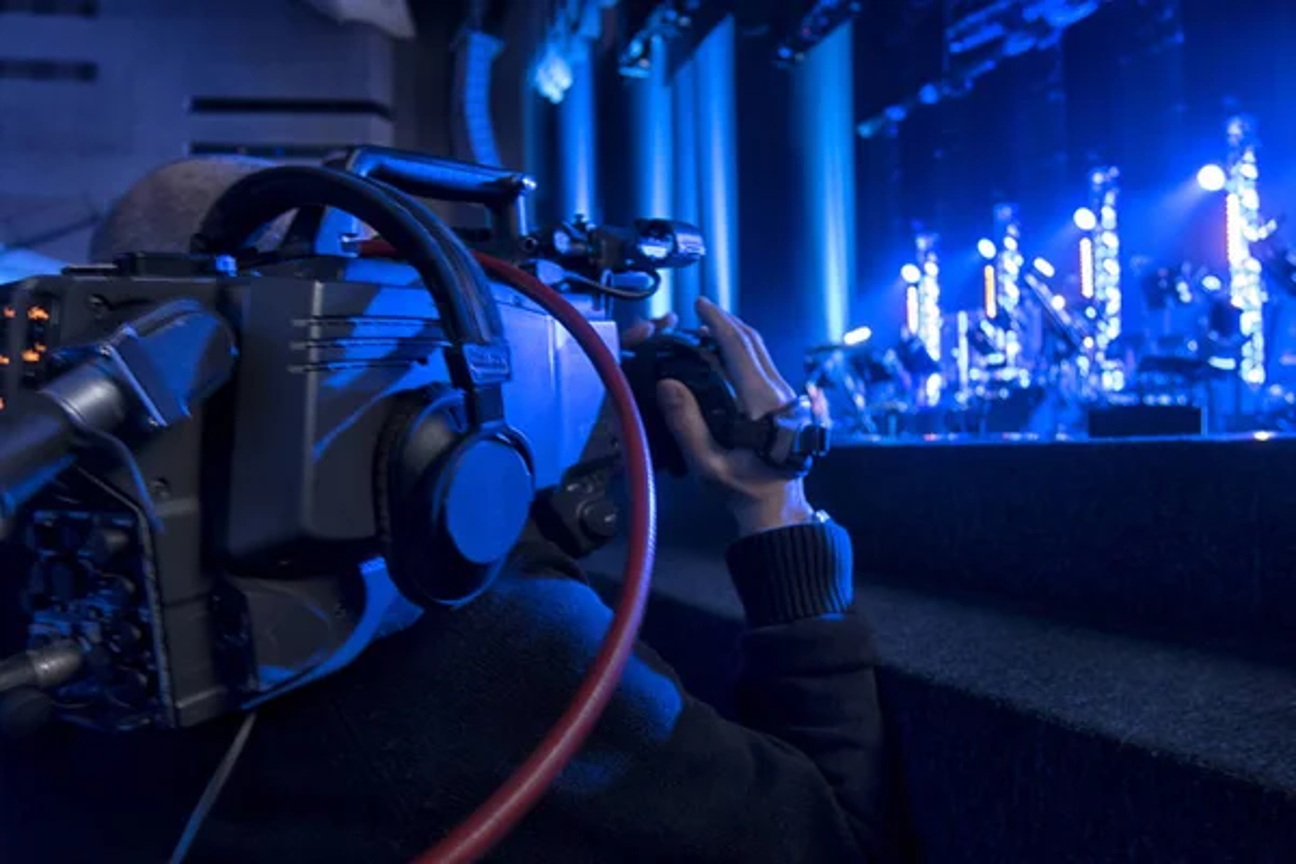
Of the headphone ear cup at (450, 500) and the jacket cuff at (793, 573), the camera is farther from the jacket cuff.
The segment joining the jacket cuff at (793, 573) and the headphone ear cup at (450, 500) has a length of 28.4 cm.
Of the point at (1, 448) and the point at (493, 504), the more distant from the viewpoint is the point at (493, 504).
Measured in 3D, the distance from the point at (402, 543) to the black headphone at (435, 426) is 5.5 cm.
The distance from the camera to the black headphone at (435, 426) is 57.1 cm.
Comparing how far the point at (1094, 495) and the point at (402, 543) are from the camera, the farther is the point at (1094, 495).
